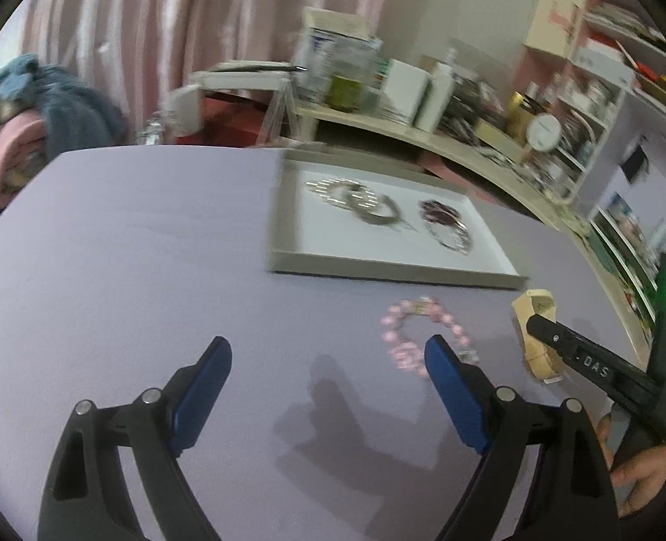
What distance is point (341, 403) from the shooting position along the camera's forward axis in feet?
0.543

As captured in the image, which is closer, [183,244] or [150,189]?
[183,244]

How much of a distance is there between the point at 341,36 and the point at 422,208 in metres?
0.624

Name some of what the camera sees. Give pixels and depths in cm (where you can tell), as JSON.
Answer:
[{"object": "watch", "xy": [534, 358], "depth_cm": 18.5}, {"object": "pink bracelet", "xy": [419, 330]}]

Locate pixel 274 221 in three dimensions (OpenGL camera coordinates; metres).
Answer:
(-0.055, 0.047, -0.251)

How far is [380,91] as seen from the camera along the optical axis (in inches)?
25.34

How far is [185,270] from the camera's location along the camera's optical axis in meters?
0.205

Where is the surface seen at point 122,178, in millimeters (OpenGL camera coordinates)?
(-280, 123, -267)

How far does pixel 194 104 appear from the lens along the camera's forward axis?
0.462 metres

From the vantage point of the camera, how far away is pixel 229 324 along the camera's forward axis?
0.607 feet

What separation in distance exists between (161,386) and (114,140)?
109.4cm

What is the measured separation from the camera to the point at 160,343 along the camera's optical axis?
159mm

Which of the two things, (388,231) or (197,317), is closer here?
(197,317)

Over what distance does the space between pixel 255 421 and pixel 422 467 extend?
0.117 meters

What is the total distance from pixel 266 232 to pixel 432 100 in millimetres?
717

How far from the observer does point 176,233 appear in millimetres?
229

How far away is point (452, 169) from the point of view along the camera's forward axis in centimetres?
70.1

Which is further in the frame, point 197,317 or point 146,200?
point 146,200
